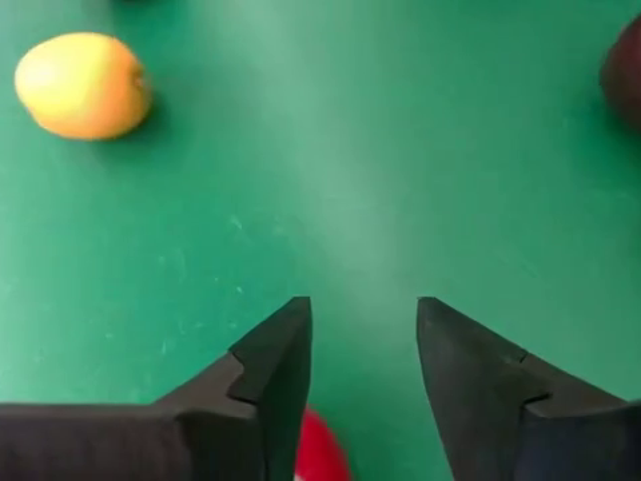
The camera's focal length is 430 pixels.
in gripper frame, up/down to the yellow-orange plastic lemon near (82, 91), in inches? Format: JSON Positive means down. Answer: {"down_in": -2.1}
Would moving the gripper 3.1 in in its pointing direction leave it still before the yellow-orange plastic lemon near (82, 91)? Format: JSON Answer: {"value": true}
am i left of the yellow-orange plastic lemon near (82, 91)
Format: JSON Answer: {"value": false}
